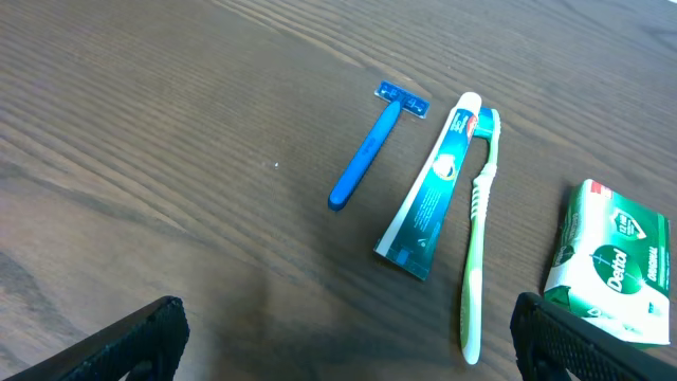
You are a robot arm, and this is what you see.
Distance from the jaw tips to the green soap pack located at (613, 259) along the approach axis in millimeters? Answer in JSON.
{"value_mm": 82}
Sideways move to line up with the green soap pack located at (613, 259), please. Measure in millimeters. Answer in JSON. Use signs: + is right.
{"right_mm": 152}
